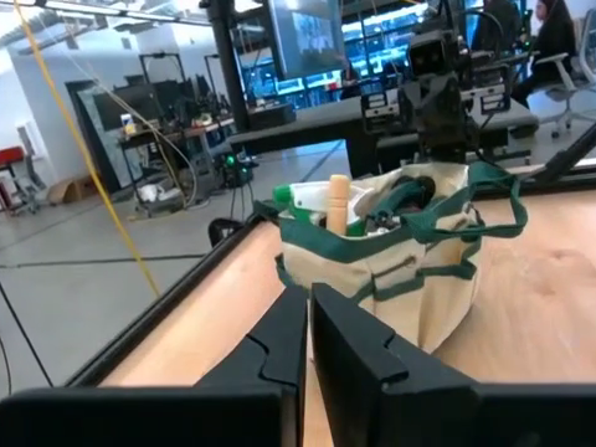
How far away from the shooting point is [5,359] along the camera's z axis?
2.117m

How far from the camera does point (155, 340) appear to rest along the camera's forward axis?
0.470 metres

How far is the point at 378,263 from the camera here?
29.8cm

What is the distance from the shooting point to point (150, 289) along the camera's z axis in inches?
104.30

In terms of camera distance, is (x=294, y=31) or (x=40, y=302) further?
(x=40, y=302)

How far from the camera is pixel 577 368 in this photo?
0.319 m

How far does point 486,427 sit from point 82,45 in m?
6.088

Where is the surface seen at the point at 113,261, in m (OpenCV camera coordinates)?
(-1.590, 0.326, 3.333)

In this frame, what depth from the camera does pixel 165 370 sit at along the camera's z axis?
0.411 m

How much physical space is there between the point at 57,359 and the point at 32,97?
4.762 meters

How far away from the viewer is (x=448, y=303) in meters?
0.336

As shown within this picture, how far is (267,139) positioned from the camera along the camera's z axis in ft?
3.734

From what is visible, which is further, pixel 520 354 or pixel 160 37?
pixel 160 37

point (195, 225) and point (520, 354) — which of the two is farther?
point (195, 225)

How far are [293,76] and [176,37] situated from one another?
16.467 ft

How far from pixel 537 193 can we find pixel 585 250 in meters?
0.221

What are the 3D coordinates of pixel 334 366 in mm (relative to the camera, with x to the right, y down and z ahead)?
(7, 28, 79)

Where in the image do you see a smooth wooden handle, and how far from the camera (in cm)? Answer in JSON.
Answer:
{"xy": [338, 203], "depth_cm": 33.6}
